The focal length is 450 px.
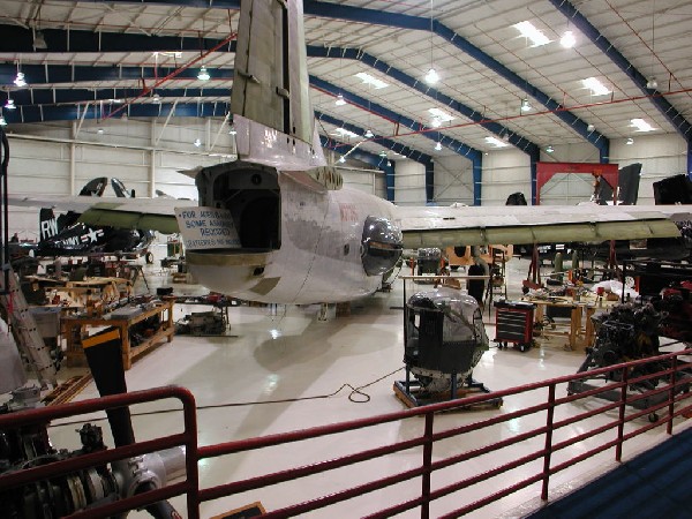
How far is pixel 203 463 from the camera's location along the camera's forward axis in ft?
15.9

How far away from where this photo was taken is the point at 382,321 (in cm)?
1156

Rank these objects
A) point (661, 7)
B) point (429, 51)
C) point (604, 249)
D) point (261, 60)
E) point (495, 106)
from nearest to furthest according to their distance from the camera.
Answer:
point (261, 60), point (661, 7), point (604, 249), point (429, 51), point (495, 106)

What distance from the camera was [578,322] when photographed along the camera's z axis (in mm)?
9484

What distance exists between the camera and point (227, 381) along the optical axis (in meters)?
7.14

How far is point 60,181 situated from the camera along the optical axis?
1069 inches

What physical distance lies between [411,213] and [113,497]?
1027 centimetres

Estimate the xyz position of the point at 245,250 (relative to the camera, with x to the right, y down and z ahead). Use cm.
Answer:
(-129, -11, 571)

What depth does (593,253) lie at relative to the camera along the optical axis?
1845 centimetres

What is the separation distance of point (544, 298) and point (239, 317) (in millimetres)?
7390

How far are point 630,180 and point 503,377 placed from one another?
1466 cm

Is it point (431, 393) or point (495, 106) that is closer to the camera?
point (431, 393)

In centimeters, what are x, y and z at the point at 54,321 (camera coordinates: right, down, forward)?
(-485, 103, 745)

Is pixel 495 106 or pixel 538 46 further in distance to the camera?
pixel 495 106

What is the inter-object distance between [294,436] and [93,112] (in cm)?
3001

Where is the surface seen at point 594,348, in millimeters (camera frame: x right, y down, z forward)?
(3837, 1380, 6898)

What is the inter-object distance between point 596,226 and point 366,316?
594 centimetres

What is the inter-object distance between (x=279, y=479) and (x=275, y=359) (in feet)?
19.7

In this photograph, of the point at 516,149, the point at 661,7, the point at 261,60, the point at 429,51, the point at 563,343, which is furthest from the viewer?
the point at 516,149

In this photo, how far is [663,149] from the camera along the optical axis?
27.6 meters

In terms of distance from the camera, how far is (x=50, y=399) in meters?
6.02

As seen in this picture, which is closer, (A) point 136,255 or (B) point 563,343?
(B) point 563,343

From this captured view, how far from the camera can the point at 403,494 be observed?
4293mm
